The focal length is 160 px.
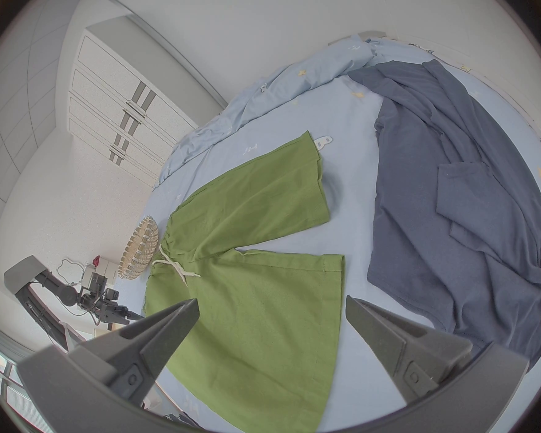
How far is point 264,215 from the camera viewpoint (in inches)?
10.05

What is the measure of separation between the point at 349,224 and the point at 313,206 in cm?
5.3

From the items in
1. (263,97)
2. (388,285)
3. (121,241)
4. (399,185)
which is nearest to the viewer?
(388,285)

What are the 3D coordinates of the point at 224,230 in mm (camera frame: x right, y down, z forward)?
(-79, 24, 266)

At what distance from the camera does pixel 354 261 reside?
16.9cm

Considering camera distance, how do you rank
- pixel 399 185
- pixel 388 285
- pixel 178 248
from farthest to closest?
pixel 178 248 > pixel 399 185 > pixel 388 285

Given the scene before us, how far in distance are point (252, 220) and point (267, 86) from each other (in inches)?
25.04

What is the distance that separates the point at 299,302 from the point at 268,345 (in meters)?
0.071

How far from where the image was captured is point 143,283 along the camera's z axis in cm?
46.4

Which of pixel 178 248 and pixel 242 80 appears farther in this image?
pixel 242 80

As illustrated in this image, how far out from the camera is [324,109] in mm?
356

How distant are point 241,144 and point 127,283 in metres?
0.846

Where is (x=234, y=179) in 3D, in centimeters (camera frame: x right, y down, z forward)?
(-8.6, -8.9, 37.2)

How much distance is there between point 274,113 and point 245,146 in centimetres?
17.2

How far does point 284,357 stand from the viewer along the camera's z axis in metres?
0.147

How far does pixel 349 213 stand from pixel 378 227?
4.5cm

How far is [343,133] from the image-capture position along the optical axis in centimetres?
27.8

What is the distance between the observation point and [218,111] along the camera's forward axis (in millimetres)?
1436

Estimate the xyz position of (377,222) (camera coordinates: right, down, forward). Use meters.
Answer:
(0.126, 0.007, 0.167)

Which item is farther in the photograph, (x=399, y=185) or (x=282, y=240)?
(x=282, y=240)

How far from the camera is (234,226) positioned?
26.4cm

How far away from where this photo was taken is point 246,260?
240 millimetres

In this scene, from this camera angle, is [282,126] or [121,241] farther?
[121,241]
